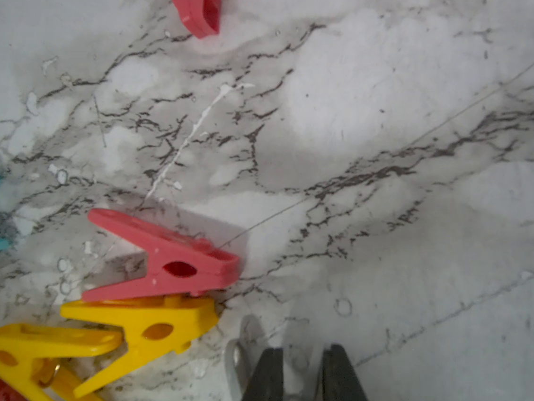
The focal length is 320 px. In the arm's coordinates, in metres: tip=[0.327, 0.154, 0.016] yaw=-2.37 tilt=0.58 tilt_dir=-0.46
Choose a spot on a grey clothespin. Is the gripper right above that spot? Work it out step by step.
Grey clothespin: pixel (300, 383)
Spot straight below the gripper: (308, 358)
Offset right in the picture ≈ -0.002 m
Offset up in the picture ≈ -0.008 m
Picture right, in the arm's axes = (cos(yaw), sin(yaw)) = (cos(-2.37), sin(-2.37)) = (-0.717, -0.697)
Picture up, in the arm's axes = (-sin(yaw), cos(yaw)) = (0.697, -0.717)
Move = offset right × picture right + offset up × picture up = -0.002 × (-0.717, -0.697) + (-0.008) × (0.697, -0.717) = (-0.004, 0.007) m
New position = tip + move = (0.327, 0.154) + (-0.004, 0.007) = (0.323, 0.161) m
Length of the move = √((-0.004)² + 0.007²) = 0.008 m
Lined up (within 0.02 m)? 0.008 < 0.02, so yes
